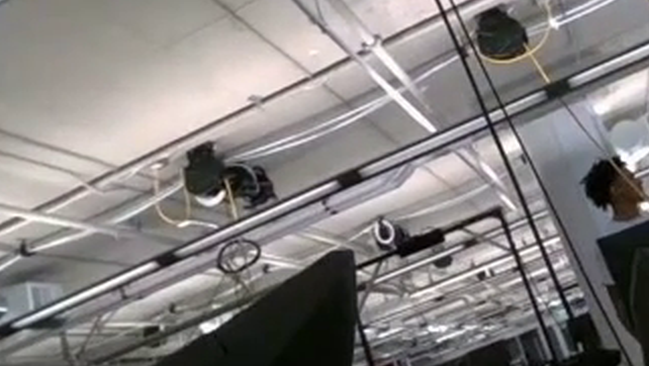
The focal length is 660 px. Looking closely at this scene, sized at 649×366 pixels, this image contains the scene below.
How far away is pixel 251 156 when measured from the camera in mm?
4607

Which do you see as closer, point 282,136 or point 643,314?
point 643,314

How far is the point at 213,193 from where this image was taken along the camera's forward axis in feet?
14.544

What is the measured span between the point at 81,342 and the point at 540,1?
428.4cm

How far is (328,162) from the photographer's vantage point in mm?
4877

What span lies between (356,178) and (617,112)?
1798 millimetres

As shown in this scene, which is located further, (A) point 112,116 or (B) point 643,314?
(A) point 112,116

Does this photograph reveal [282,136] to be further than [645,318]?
Yes

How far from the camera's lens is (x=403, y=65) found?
3.796 metres

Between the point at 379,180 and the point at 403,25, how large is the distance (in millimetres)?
857

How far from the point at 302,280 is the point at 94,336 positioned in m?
5.768

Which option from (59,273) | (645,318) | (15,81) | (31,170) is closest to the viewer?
(645,318)

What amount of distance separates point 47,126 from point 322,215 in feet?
4.991

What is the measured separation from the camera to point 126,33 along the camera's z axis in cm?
318.0

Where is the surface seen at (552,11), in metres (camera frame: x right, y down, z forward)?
(1.364, -1.027, 3.715)

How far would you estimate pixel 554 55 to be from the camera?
4011mm

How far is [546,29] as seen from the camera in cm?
377.0

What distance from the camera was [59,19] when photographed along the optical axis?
9.836ft

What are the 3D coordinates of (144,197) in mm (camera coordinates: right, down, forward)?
(-1177, 90, 4644)

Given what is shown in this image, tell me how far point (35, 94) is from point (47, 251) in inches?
73.05

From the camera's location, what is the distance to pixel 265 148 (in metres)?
4.512

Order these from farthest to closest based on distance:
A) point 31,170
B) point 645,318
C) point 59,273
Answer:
point 59,273 → point 31,170 → point 645,318

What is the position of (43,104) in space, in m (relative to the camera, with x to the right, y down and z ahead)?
(-1.376, -0.398, 3.509)
